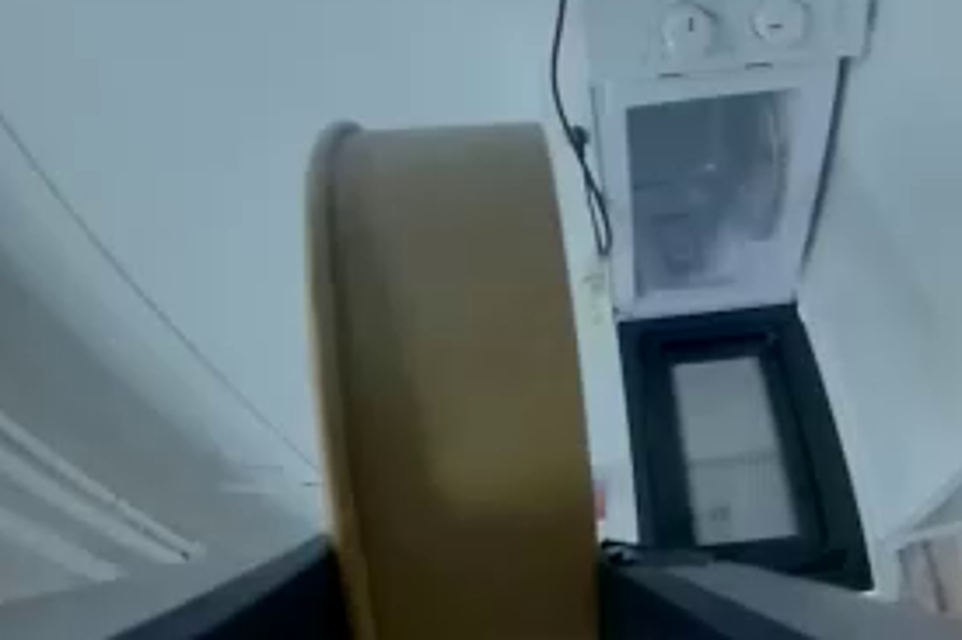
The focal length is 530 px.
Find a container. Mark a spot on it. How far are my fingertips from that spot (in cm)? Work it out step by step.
Where the fingertips would meet: at (434, 527), depth ≈ 10.7 cm
Container: at (460, 459), depth ≈ 9.8 cm
Ahead = object depth − fingertip depth = 9.8 − 10.7 = -0.9 cm
Right of the fingertips ≈ 0.6 cm
Down from the fingertips ≈ -1.8 cm
Straight-line distance = √(ahead² + right² + down²) = √((-0.9)² + 0.6² + (-1.8)²) = 2.1 cm
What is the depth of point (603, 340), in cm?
137.4
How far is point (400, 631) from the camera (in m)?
0.09
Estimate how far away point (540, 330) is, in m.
0.10
